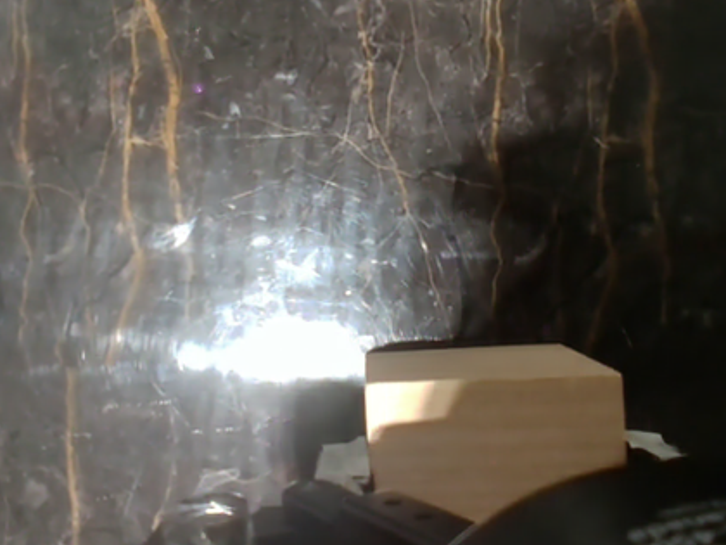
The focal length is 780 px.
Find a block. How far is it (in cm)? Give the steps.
Position in the image: (496, 419)
Opposite edges: (368, 439), (622, 428)
Size in the image = sqrt((622 - 368)**2 + (439 - 428)**2) = 254 px
True size ~ 6.0 cm
Depth = focal length * true size / size in the image = 780 * 6.0 / 254 = 18.4 cm
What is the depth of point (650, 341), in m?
0.241
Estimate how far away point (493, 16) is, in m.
0.240
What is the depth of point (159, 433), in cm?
24.6
